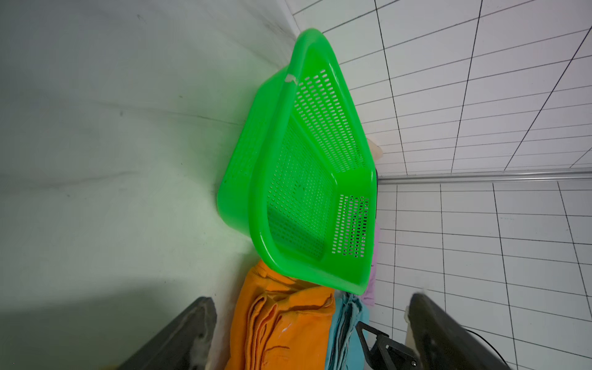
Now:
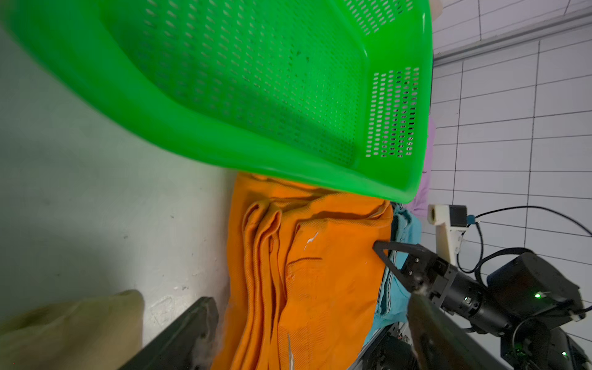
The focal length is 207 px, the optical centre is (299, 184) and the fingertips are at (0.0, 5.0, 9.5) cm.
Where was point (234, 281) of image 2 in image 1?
[233, 359]
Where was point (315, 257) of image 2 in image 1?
[284, 346]
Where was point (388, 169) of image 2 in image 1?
[346, 266]
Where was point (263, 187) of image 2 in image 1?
[264, 282]
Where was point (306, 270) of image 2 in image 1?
[277, 358]
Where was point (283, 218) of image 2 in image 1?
[276, 309]
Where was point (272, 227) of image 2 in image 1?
[269, 316]
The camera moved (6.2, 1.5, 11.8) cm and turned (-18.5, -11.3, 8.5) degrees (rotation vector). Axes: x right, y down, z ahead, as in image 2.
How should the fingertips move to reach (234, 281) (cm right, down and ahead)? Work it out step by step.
In image 1: (233, 359)
Lens distortion: small
Corrected for the turn = (233, 359) rotated by (18.5, 11.3, -8.5) degrees = (300, 267)
Disparity in x = 300 − 234 = 66 px
Pixels from centre = 300 − 299 = 1 px
Depth = (focal length × move right − pixels from centre × move ahead) ÷ disparity = (207 × 6.2 − 1 × 11.8) ÷ 66 = (1283.4 − 11.8) ÷ 66 = 1271.6 ÷ 66 = 19.3 cm
Right of the camera ≈ -6.1 cm
Down from the camera ≈ 8.4 cm
From the fingertips = (right, down, depth) − fingertips = (-6.1, 8.4, 19.3) − (0.0, 5.0, 9.5) = (-6.1, 3.4, 9.8) cm
Between the fingers? no
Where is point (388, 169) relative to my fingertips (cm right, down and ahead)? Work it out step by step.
In image 1: (346, 266)
Lens distortion: small, but non-square pixels can throw off triangulation
Estimated depth ≈ 30.9 cm
Right of the camera ≈ 13.2 cm
Down from the camera ≈ -2.1 cm
From the fingertips = (right, down, depth) − fingertips = (13.2, -2.1, 30.9) − (0.0, 5.0, 9.5) = (13.2, -7.1, 21.4) cm
Between the fingers? no
